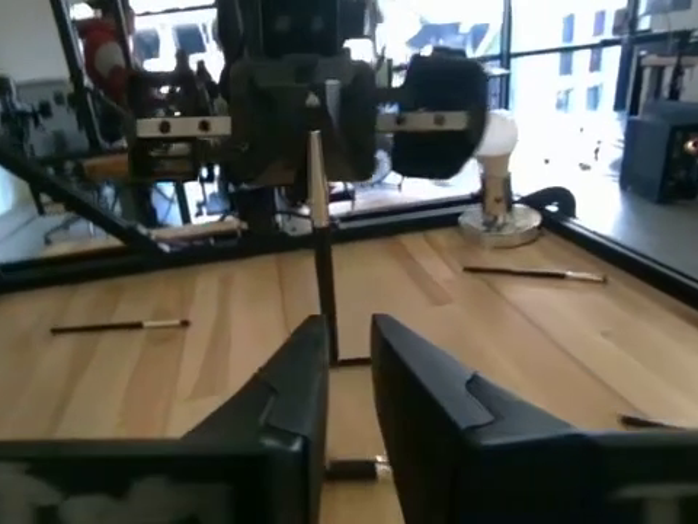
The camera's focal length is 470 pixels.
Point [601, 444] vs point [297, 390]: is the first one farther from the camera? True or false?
False
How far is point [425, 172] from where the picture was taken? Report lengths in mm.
260 mm
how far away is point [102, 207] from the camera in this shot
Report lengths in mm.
571 mm
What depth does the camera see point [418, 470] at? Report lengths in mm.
77 mm
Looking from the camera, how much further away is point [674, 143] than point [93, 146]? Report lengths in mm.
1312 mm
